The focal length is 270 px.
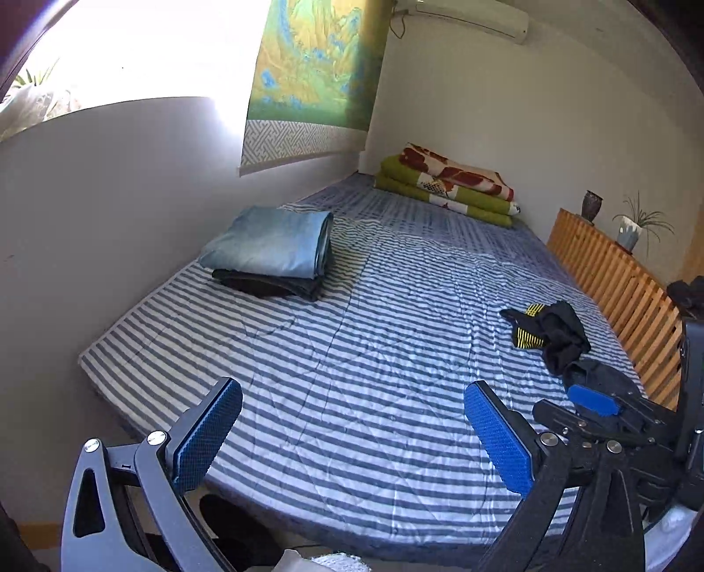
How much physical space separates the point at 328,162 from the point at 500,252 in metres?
0.951

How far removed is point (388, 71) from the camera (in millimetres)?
1392

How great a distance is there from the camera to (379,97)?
1526 mm

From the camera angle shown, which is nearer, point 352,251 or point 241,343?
point 241,343

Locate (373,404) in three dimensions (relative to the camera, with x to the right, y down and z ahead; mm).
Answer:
(31, 156, 384)

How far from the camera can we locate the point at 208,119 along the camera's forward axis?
46.0 centimetres

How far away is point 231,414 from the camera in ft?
0.328

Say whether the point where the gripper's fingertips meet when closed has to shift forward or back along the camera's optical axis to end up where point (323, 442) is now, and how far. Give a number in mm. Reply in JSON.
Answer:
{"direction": "forward", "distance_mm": 192}

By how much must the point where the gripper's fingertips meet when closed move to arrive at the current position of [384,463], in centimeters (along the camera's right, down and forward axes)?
(4.1, 18.0, 17.9)

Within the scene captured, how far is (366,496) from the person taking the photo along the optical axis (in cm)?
26.7

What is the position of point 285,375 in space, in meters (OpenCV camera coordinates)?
(-0.106, 0.117, 0.403)

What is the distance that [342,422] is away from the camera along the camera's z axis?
353 mm

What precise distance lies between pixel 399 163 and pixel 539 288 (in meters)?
1.057

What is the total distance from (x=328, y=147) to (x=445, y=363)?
3.562ft

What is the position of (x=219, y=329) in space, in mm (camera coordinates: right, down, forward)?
(-245, 53, 452)

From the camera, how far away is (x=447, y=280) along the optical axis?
0.723 meters

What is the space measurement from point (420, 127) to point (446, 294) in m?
1.542

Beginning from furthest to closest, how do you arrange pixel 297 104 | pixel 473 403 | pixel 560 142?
pixel 560 142 → pixel 297 104 → pixel 473 403

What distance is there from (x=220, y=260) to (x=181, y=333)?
0.172 m

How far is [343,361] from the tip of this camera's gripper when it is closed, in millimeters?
323

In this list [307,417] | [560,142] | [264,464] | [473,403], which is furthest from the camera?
[560,142]

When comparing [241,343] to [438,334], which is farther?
[438,334]

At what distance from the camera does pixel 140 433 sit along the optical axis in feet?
0.885

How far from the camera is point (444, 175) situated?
1379 mm

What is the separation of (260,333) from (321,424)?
0.667 ft

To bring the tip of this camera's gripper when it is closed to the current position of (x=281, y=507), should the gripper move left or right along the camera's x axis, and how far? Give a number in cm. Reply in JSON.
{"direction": "left", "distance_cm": 8.1}

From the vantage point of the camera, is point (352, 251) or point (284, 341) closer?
point (284, 341)
